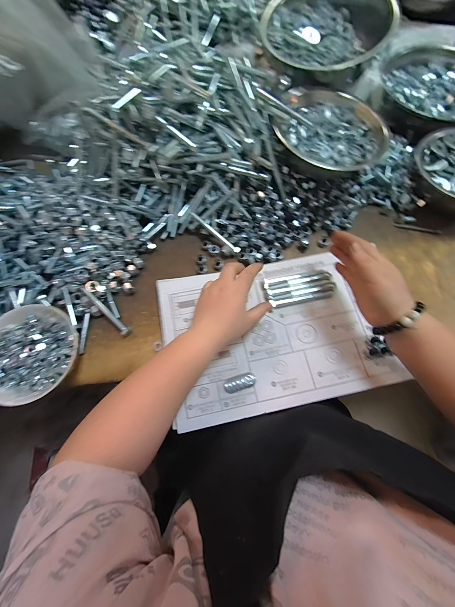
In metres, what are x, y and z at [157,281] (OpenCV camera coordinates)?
(-0.118, -0.036, 0.412)

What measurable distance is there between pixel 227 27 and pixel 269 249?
49.4 centimetres

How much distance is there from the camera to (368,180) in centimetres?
44.7

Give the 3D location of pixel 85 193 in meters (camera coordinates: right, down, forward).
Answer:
(-0.246, -0.191, 0.422)

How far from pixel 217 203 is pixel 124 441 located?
14.82 inches

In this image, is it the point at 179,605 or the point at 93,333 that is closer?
the point at 179,605

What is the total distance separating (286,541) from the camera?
0.156m

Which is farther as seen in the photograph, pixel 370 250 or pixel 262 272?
pixel 262 272

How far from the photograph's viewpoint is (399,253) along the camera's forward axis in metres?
0.440

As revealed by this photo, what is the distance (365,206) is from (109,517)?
1.889 feet

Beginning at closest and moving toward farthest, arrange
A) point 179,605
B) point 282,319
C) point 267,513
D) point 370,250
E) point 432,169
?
1. point 179,605
2. point 267,513
3. point 370,250
4. point 282,319
5. point 432,169

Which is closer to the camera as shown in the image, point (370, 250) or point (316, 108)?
point (370, 250)

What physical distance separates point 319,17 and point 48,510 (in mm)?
808

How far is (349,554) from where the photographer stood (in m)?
0.147

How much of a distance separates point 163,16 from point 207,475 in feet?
2.608

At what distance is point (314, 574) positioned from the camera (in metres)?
0.138

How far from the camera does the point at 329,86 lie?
43.7 cm

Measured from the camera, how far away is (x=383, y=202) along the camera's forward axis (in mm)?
464

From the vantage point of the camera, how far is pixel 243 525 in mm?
162

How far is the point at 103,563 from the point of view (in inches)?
5.81

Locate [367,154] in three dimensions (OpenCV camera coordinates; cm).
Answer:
(23.4, -24.9, 40.6)

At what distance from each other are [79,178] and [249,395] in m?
0.460

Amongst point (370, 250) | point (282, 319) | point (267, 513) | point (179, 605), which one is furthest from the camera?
point (282, 319)
